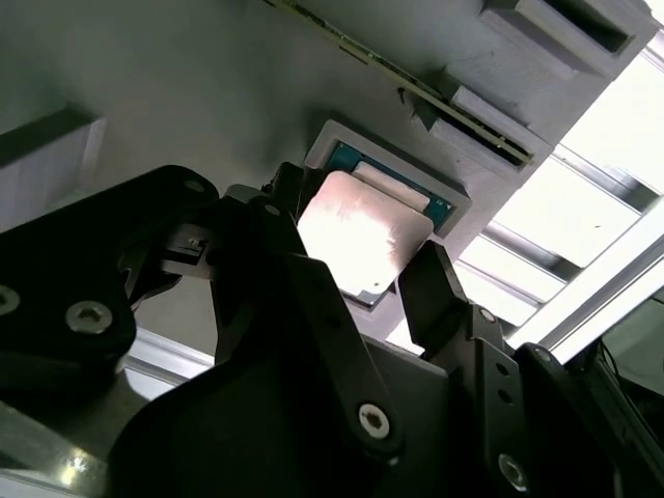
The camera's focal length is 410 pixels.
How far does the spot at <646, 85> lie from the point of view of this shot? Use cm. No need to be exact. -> 14
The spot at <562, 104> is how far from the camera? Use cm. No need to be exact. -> 14
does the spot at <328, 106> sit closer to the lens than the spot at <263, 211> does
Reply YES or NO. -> NO.
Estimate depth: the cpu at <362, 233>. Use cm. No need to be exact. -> 15
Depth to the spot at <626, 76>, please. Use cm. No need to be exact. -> 14
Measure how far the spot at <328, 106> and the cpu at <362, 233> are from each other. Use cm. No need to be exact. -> 5
